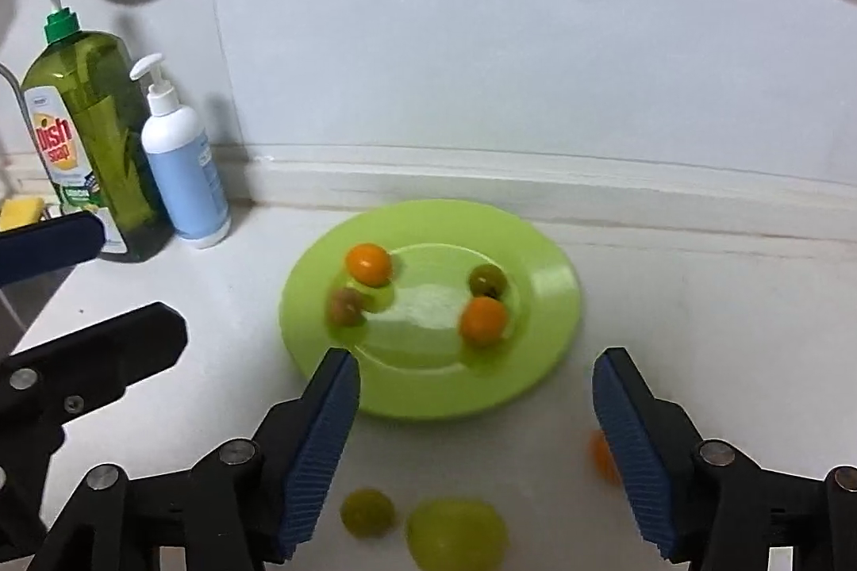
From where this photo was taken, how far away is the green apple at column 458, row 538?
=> 19.4 centimetres
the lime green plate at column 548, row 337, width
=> 22.2 centimetres
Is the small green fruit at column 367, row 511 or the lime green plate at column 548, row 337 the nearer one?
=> The small green fruit
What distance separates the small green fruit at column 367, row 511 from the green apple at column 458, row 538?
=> 5.6 centimetres
